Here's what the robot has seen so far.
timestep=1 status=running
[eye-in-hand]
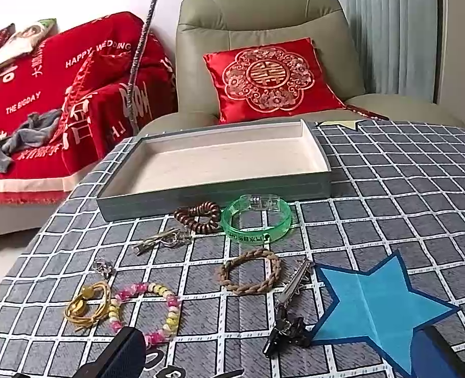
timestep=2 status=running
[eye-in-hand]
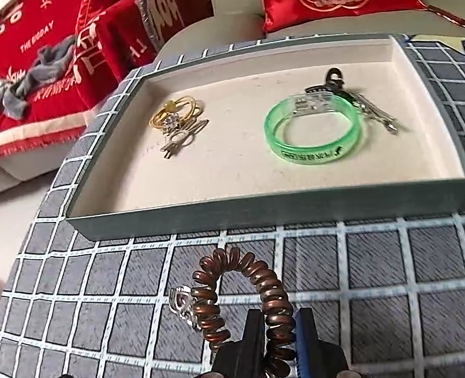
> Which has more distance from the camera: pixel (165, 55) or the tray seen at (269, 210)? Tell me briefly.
Pixel (165, 55) is farther.
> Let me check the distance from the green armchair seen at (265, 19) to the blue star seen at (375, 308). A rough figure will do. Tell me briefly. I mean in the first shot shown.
Approximately 128 cm.
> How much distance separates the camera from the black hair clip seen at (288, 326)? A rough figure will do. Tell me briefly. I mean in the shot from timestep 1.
Looks like 20 cm.
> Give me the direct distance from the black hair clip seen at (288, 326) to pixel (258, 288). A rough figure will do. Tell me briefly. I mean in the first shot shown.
That's roughly 6 cm.
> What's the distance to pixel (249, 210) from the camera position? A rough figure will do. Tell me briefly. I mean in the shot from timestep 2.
Close to 19 cm.
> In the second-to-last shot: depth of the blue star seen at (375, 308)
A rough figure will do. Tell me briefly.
About 22 cm from the camera.
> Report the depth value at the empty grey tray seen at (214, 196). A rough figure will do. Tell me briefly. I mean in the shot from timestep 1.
About 37 cm.
